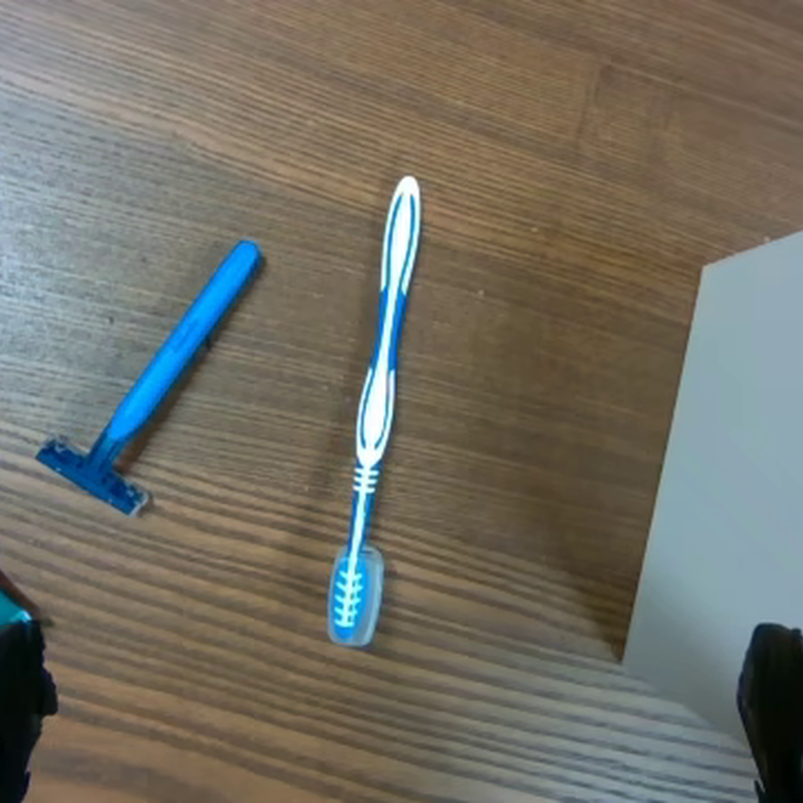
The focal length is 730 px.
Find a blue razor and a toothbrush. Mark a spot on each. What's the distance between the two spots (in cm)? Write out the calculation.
Blue razor: at (88, 469), depth ≈ 26.4 cm
Toothbrush: at (355, 589), depth ≈ 27.2 cm
Offset across the image ≈ 10.8 cm
Depth offset = 27.2 - 26.4 = 0.8 cm
Total distance = √(offset across the image² + depth offset²) = √(10.8² + 0.8²) = 10.8 cm
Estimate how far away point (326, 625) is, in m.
0.291
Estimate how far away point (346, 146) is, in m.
0.298
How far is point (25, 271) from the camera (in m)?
0.274
